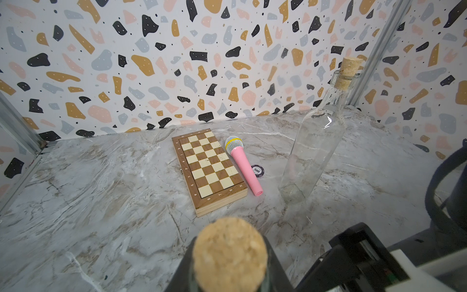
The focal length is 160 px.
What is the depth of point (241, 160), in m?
0.418
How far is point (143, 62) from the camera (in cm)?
46.0
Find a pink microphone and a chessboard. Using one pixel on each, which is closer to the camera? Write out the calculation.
Pink microphone: pixel (234, 144), depth: about 44.1 cm
Chessboard: pixel (216, 185), depth: about 36.5 cm
Compare the depths: 36.5 < 44.1
Closer to the camera: chessboard
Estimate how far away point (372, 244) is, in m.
0.132
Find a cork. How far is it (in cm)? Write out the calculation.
Position in the image: (229, 250)
Edge pixels: (192, 254), (267, 254)
Size in pixels = 267 - 192 = 75 px
Real size: about 3.3 cm
Depth = focal length * real size / size in pixels = 160 * 3.3 / 75 = 7.0 cm
